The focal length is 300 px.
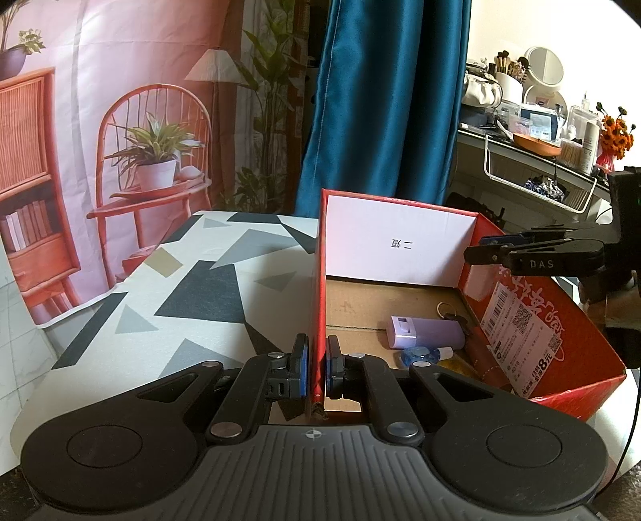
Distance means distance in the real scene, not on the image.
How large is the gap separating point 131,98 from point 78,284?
1.683 feet

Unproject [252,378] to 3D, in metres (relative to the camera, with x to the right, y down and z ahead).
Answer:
(-0.019, 0.032, 0.082)

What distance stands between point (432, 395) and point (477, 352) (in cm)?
23.6

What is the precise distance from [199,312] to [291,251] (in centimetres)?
18.9

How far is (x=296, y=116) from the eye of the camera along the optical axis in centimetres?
112.7

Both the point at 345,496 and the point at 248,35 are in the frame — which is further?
the point at 248,35

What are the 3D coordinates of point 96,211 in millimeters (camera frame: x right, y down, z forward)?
(-578, -158, 609)

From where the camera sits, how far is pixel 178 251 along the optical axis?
0.42m

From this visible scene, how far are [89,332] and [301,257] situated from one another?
1.016 feet

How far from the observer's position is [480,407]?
62 millimetres

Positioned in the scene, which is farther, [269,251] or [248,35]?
[248,35]

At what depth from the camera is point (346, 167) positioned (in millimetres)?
715

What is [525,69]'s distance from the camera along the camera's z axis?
699 mm

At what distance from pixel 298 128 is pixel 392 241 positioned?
100.5 cm

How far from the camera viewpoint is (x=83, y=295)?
0.63 meters

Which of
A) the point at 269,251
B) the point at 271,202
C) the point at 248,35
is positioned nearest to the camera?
the point at 269,251

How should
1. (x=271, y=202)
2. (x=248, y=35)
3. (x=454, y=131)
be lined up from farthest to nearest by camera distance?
(x=271, y=202) → (x=248, y=35) → (x=454, y=131)

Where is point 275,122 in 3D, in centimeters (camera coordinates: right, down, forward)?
(-16.0, -57.6, 104.3)

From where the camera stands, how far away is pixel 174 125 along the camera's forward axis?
71.5 cm

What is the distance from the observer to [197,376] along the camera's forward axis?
81 millimetres

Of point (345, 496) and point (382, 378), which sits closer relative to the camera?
point (345, 496)

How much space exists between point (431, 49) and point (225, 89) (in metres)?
0.64

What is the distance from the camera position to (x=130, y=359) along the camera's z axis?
9.17 inches
